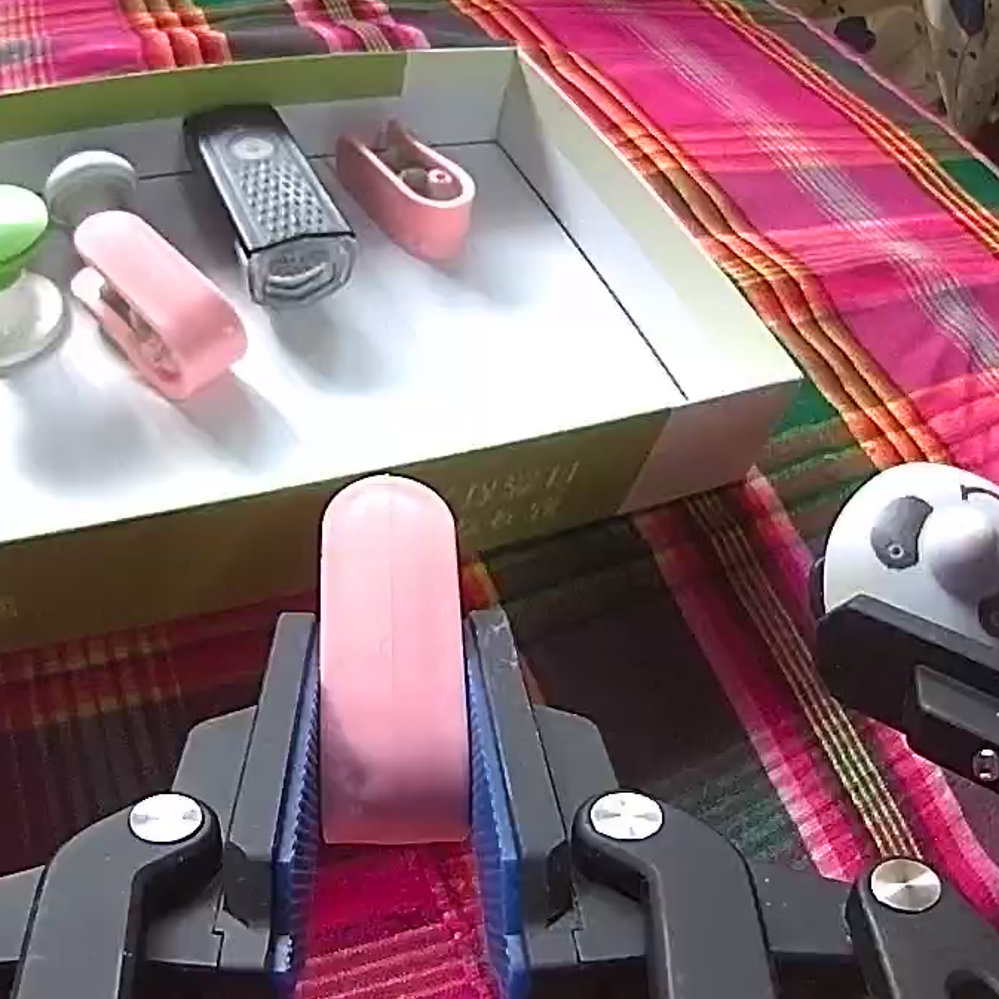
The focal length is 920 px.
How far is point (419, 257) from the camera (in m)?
0.244
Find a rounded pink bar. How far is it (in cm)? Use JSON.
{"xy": [392, 601], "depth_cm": 11.0}
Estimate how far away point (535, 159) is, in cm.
26.8
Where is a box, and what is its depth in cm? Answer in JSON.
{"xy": [566, 373], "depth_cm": 22.2}
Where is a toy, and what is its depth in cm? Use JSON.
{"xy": [928, 541], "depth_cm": 12.7}
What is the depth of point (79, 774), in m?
0.144
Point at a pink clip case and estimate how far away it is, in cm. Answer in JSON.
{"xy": [146, 293], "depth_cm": 19.1}
